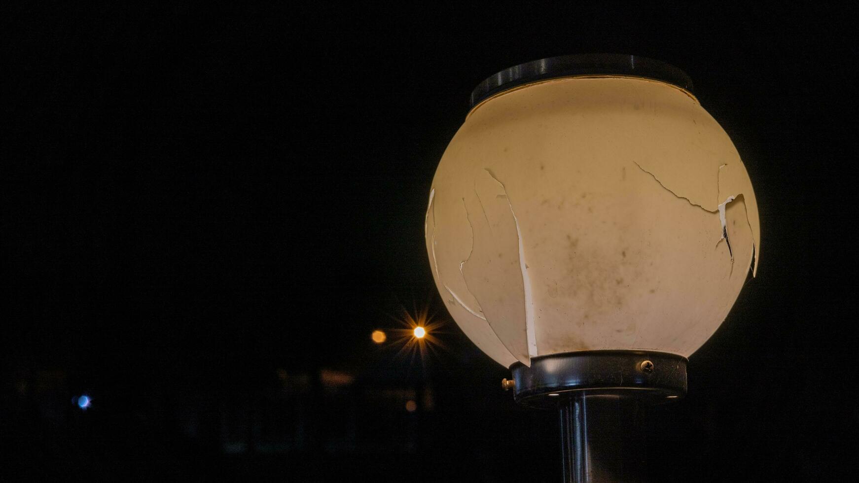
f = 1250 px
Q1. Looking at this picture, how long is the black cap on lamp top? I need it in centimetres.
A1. 18.6 cm

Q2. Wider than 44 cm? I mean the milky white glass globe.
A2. Nope

